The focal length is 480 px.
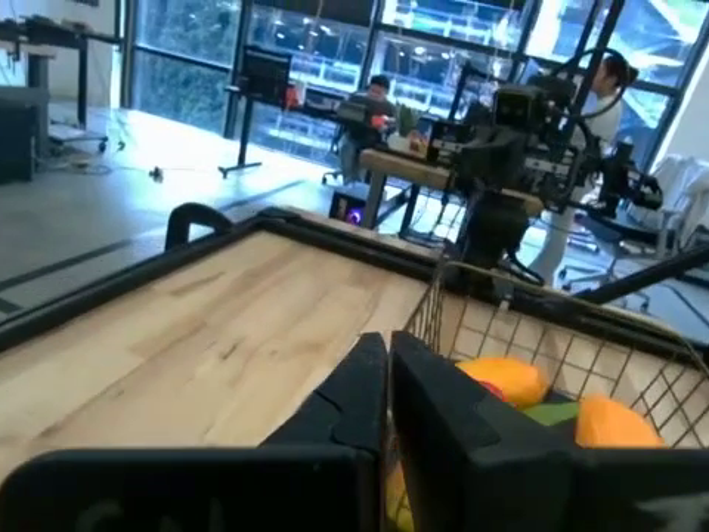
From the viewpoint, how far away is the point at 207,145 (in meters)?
4.88

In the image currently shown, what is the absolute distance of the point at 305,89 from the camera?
14.328ft

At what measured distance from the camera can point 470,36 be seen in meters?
4.00

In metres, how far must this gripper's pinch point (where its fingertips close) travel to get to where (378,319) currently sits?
0.51

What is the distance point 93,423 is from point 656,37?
4544 mm

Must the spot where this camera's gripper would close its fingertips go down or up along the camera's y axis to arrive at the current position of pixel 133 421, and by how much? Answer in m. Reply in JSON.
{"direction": "down", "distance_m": 0.098}

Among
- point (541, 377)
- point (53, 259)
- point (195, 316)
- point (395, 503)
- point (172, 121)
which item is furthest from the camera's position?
point (172, 121)

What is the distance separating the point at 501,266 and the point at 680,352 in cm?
27.7

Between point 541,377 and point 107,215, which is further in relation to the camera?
point 107,215

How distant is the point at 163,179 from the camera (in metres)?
3.90

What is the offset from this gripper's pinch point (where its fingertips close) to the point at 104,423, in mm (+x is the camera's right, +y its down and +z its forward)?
(-193, 97, 237)

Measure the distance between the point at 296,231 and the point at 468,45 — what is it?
3.80 m

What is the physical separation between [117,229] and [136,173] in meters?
1.26

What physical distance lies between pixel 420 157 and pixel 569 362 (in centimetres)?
163.4

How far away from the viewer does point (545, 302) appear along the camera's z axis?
0.75m

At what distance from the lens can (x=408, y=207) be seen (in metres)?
3.02

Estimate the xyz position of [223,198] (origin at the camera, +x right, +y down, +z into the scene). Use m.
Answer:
(-1.011, -0.517, 3.666)

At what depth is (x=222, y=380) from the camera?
0.43 m

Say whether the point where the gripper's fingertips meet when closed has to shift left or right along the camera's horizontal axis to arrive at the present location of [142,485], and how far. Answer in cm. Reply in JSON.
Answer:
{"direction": "left", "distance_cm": 2.3}

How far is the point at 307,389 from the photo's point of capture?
1.466ft

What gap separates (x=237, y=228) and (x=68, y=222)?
2.53m

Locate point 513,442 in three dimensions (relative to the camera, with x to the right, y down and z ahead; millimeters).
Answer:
(20, 22, 59)

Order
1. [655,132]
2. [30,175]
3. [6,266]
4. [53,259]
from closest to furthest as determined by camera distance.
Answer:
[6,266] < [53,259] < [30,175] < [655,132]

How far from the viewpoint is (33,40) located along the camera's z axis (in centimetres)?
314.7

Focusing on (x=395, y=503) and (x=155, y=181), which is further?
(x=155, y=181)

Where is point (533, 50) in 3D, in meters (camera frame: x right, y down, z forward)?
(1.470, -1.764, 3.959)

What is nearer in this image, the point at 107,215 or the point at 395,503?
the point at 395,503
